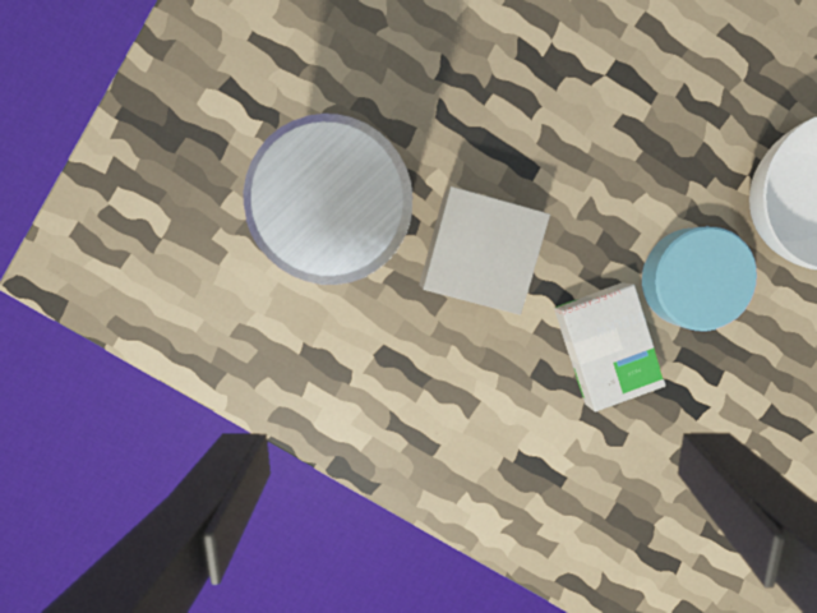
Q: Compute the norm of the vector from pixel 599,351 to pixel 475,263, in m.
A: 0.10
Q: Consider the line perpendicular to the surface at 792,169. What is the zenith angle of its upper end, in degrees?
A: 0
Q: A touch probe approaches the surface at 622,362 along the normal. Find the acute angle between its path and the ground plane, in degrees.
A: 90
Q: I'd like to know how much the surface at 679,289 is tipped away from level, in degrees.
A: 0
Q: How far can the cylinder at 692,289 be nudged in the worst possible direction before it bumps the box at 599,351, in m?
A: 0.01
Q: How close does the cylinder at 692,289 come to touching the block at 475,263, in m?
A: 0.08
